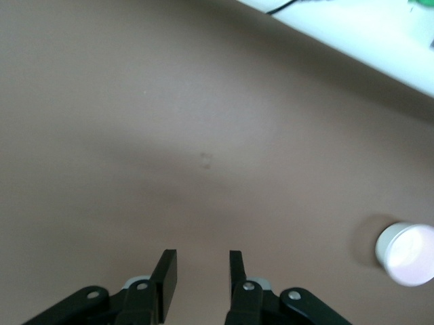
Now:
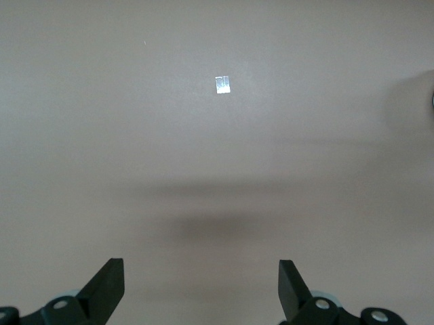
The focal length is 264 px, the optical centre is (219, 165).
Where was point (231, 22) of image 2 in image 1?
[233, 108]
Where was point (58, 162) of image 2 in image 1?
[4, 174]
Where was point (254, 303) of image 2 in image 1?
out of view
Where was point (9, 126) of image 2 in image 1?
out of view
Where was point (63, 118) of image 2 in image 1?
[28, 132]
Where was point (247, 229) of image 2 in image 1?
[176, 300]
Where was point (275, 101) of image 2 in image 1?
[245, 194]
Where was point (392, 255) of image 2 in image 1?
out of view
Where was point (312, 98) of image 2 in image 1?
[278, 203]
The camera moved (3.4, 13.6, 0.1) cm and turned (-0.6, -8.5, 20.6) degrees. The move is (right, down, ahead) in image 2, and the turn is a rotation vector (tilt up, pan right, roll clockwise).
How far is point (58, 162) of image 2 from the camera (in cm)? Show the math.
In image 1: (4, 174)
Lens distortion: small
Without the rotation = (4, 174) rotated by (0.6, 8.5, -20.6) degrees = (76, 232)
Parallax in y = 232 − 162 = 70 px
Pixels from centre = 232 − 165 = 67 px
Depth = (focal length × move down − pixels from centre × move ahead) / parallax = (264 × 13.6 − 67 × 0.1) / 70 = (3590.4 − 6.7) / 70 = 3583.7 / 70 = 51.2 cm
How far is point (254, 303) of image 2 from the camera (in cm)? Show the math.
In image 1: out of view, so can't triangulate
Depth ≈ 54.1 cm
